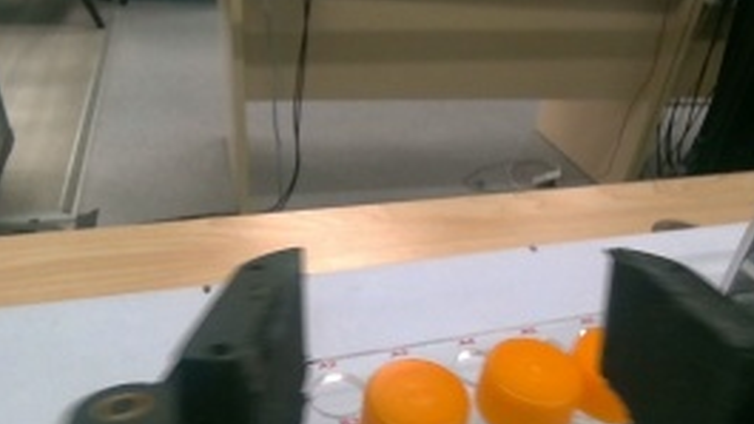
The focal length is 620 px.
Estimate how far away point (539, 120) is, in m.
2.289
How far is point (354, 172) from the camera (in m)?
1.926
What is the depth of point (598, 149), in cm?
191.1
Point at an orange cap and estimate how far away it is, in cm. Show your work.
Pixel: (416, 394)
Opposite edges: (362, 415), (468, 415)
Span in pixels = 468 - 362 = 106 px
Real span ≈ 2.0 cm
Distance from the camera = focal length × real span / span in pixels = 620 × 2.0 / 106 = 11.7 cm
